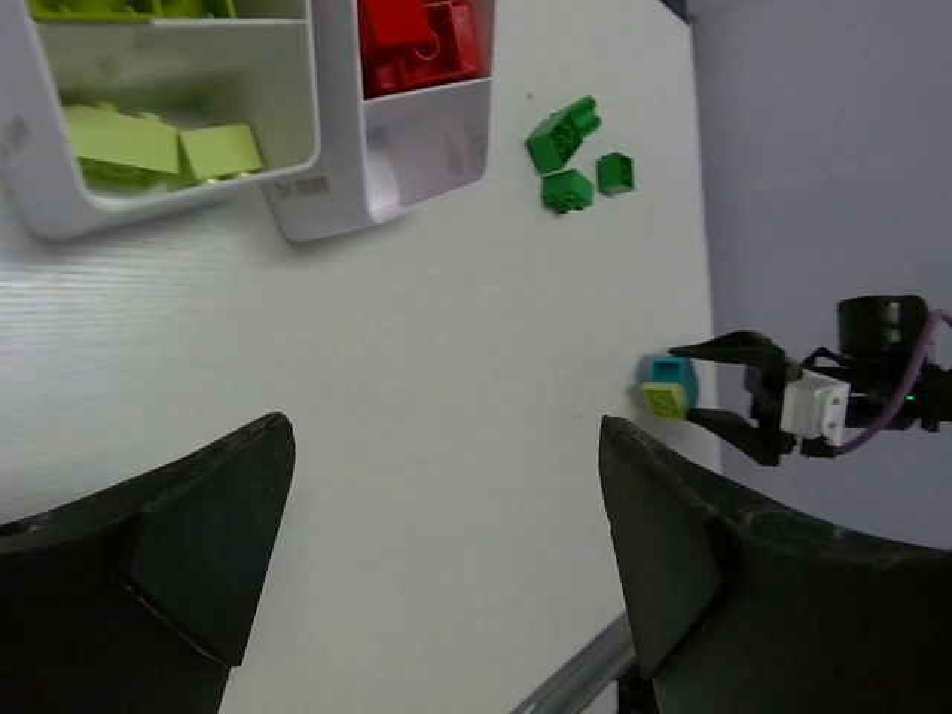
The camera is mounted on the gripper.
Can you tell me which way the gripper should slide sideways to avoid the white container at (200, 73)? right
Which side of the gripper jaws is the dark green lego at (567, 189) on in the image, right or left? right
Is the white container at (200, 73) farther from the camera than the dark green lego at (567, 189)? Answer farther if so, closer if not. closer
